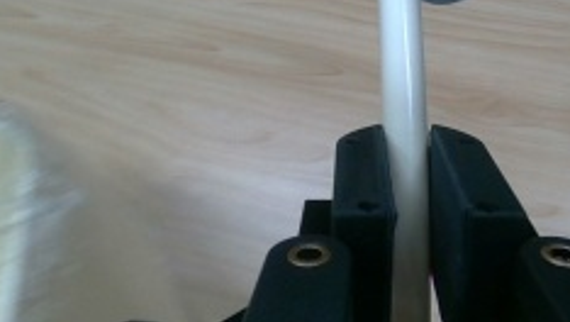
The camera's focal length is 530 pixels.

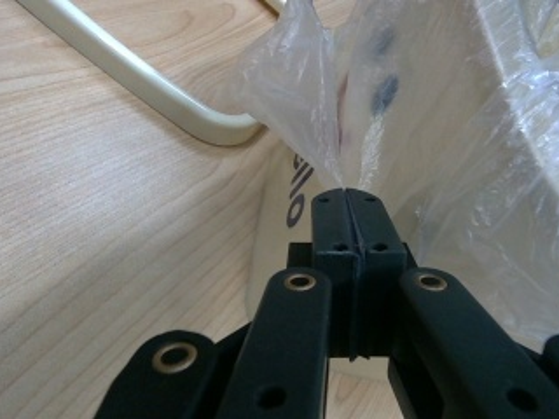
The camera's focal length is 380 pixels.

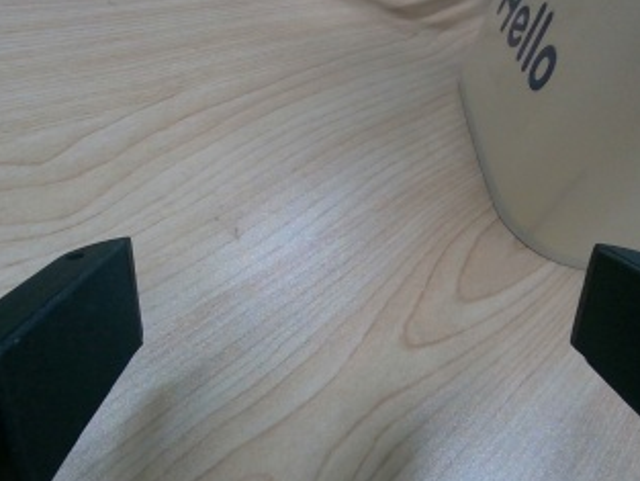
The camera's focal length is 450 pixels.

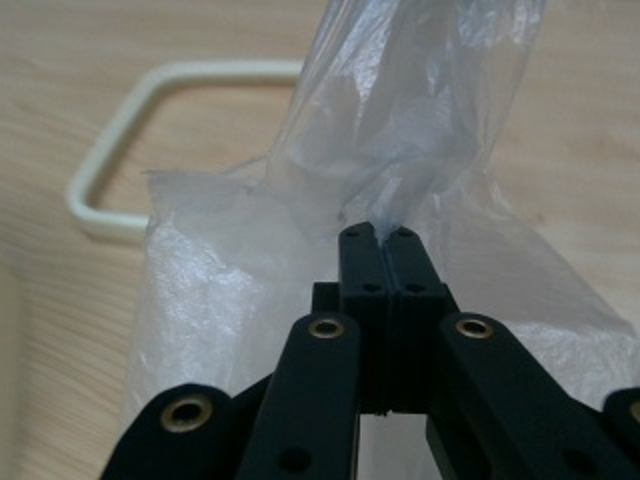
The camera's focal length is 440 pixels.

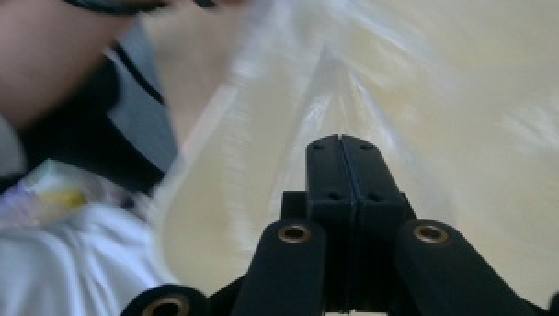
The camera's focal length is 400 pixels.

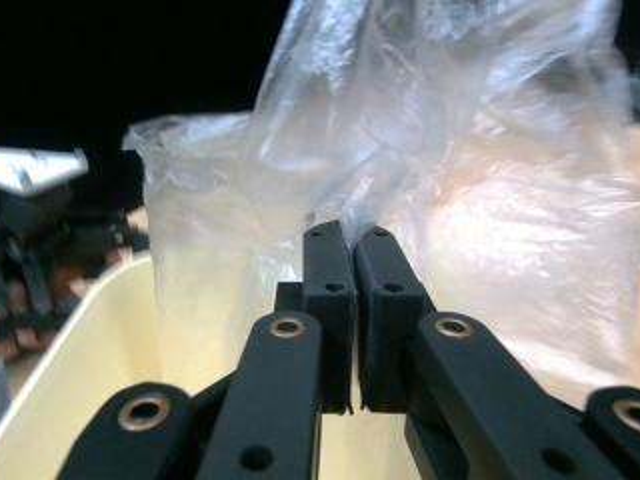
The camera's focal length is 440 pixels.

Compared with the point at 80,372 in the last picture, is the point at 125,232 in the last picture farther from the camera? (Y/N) Y
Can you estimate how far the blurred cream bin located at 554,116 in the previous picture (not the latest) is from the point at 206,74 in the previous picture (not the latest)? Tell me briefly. Estimated: 0.300 meters.
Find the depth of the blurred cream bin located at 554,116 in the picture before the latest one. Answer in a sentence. It's roughly 0.240 meters from the lens.
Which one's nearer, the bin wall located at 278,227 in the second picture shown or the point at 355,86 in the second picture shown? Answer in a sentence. The nearer one is the point at 355,86 in the second picture shown.
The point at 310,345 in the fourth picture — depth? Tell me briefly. Approximately 0.068 meters.
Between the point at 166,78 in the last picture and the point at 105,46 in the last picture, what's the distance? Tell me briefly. Around 0.130 meters, point to point.
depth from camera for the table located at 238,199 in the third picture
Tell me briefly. Roughly 0.151 meters from the viewpoint.
